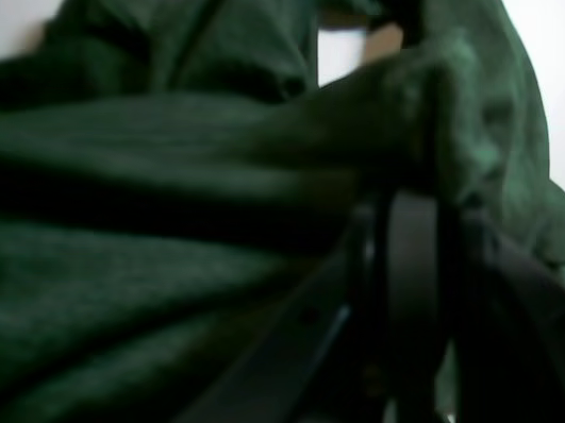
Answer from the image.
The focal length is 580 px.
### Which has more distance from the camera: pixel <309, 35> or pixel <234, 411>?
pixel <309, 35>

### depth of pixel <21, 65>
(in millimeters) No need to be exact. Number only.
180

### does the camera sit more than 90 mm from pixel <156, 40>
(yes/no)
yes

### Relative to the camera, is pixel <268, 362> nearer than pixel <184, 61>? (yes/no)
yes

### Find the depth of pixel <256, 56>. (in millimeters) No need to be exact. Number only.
177

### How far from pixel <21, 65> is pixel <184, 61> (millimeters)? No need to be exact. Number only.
40

